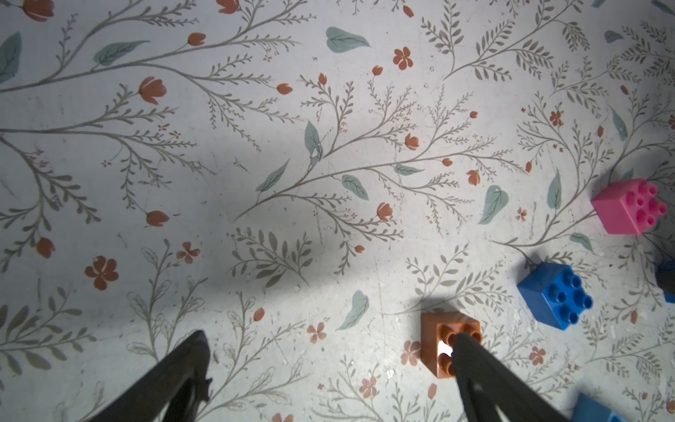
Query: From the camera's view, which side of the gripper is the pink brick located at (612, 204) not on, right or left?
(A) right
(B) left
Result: B
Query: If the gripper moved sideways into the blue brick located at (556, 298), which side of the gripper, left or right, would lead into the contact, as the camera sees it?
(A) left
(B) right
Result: B
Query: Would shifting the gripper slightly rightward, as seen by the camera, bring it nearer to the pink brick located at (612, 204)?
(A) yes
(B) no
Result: A
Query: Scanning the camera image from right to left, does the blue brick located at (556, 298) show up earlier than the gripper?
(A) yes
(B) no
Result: A
